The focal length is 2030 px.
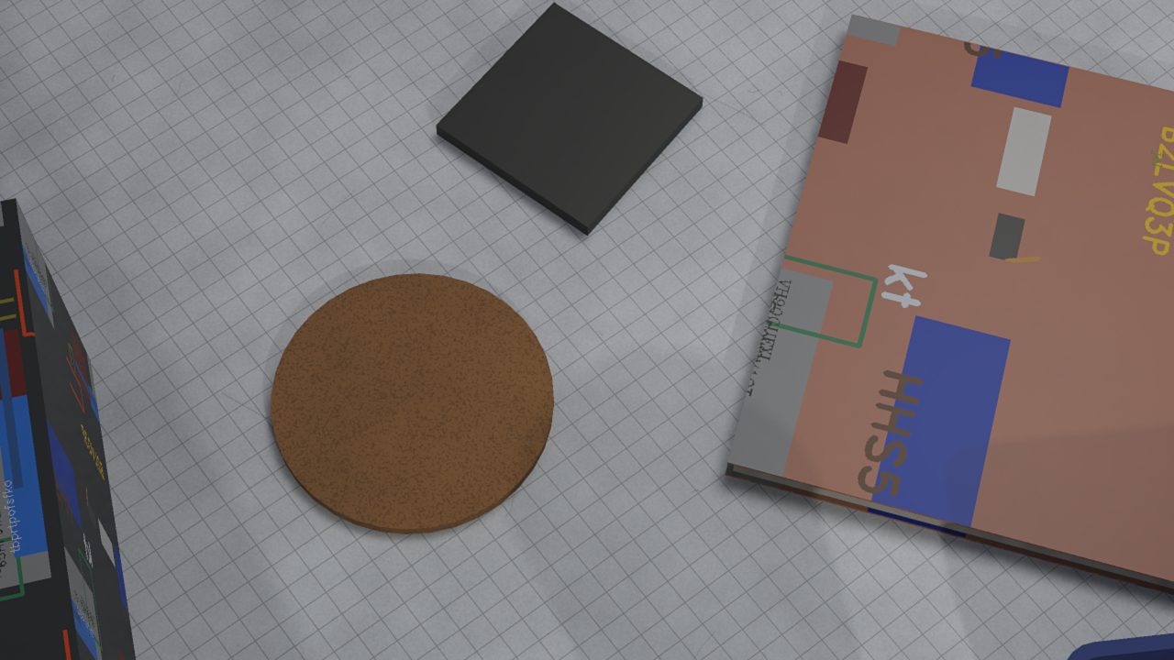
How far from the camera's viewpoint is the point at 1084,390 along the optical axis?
0.614 meters

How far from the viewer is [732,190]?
0.656 meters

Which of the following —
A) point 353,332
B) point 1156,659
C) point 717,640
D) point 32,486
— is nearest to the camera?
point 32,486

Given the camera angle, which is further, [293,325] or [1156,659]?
[293,325]

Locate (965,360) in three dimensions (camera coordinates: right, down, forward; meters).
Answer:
(0.115, 0.009, 0.618)

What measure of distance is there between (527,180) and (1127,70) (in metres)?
0.206

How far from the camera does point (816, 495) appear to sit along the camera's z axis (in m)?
0.606

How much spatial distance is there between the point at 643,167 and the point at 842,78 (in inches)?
2.86

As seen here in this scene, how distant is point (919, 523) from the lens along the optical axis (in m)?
0.603

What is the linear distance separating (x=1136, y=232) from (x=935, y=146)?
0.226ft

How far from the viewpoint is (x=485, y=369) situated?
62.0 cm

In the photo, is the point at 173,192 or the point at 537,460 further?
the point at 173,192

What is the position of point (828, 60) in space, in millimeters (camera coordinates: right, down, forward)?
(81, -90, 679)

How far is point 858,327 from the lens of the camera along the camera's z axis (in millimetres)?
623

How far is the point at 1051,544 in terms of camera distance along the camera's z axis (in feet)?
1.939

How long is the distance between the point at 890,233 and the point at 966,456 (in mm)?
78

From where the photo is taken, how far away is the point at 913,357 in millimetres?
618
